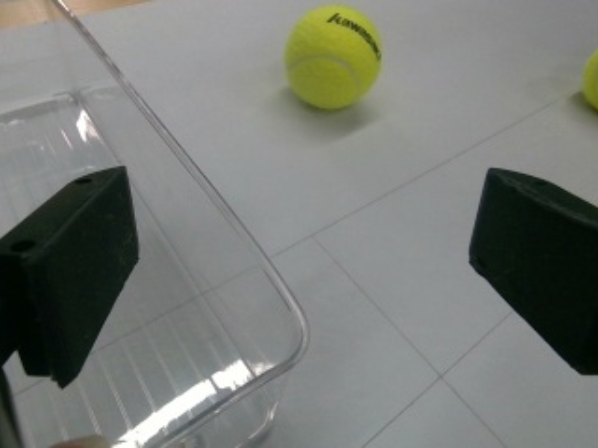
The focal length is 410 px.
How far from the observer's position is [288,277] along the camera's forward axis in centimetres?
19.8

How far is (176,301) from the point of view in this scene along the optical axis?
7.08 inches

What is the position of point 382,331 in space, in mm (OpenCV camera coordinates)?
(38, 49, 187)

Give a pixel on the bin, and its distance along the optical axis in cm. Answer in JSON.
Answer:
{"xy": [191, 234], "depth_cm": 20.6}

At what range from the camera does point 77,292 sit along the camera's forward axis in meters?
0.07

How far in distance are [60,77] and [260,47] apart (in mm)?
153

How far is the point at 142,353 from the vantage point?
16.3cm

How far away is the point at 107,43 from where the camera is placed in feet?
1.01

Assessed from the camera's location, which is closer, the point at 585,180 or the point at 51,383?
the point at 51,383

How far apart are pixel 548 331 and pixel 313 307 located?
119mm

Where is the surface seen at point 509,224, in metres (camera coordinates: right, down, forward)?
(0.044, 0.000, 0.088)

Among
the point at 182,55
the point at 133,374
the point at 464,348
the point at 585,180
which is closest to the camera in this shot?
the point at 133,374

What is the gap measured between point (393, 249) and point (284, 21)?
257mm

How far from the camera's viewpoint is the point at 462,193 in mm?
255

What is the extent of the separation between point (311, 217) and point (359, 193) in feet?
0.12

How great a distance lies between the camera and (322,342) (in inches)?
7.06

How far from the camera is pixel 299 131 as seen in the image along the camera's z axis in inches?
10.66

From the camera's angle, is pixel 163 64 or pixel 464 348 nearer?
pixel 464 348
